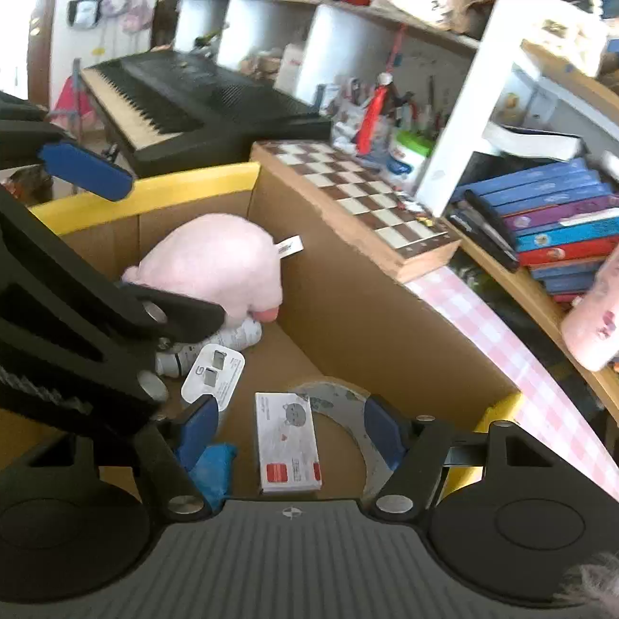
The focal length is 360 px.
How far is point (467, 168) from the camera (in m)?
0.41
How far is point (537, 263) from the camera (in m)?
0.40
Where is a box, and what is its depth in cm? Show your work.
Pixel: (287, 452)
Opposite edges: (257, 443), (315, 440)
Size in pixels = sqrt((315 - 257)^2 + (443 - 440)^2) = 58 px
Actual size ≈ 2.9 cm
Depth = focal length * actual size / size in pixels = 360 * 2.9 / 58 = 18.0 cm
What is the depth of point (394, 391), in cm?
21.0
